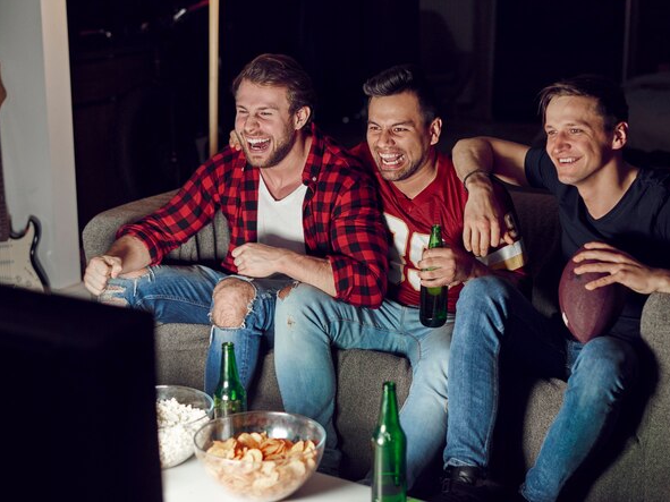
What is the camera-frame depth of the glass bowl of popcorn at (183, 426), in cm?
186.1
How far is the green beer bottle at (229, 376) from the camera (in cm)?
197.1
